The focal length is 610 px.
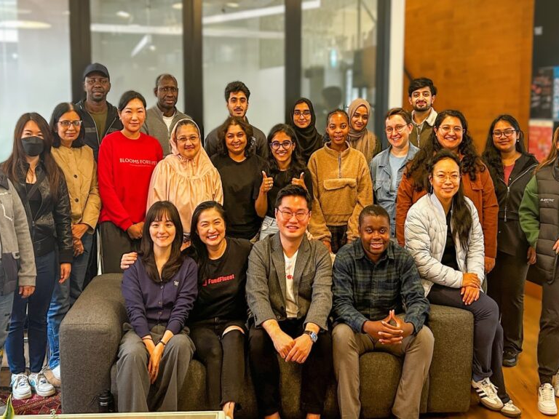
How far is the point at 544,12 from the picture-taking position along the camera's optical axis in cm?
513

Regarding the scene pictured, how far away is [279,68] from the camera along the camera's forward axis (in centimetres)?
540

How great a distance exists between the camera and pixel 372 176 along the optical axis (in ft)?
12.4

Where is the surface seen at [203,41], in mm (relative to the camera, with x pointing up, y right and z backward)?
(1445, -655, -5245)

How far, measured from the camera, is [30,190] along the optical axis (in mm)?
3148

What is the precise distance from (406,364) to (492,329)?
51cm

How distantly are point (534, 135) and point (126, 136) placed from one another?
11.7 feet

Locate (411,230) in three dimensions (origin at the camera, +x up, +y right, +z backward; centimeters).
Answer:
(-11, 68, -317)

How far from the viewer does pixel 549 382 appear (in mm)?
3293

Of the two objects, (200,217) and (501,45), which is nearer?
(200,217)

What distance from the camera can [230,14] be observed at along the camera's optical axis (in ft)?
17.4

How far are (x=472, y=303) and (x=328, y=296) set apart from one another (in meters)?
0.75

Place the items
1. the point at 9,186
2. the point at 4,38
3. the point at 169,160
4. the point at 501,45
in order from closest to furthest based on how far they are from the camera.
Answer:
the point at 9,186 < the point at 169,160 < the point at 4,38 < the point at 501,45

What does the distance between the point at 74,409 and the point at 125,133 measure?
1.55 m

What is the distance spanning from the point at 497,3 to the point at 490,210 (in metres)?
3.15

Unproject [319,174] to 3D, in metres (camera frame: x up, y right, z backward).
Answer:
(0.21, 0.24, -3.64)

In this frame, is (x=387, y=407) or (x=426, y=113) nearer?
(x=387, y=407)

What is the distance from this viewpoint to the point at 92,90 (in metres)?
3.69

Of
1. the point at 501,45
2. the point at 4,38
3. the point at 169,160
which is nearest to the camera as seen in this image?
the point at 169,160

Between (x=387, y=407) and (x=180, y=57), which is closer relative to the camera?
(x=387, y=407)

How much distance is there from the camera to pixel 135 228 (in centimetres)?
345

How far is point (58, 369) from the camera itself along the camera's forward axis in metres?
3.39

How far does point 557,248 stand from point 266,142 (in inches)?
71.0
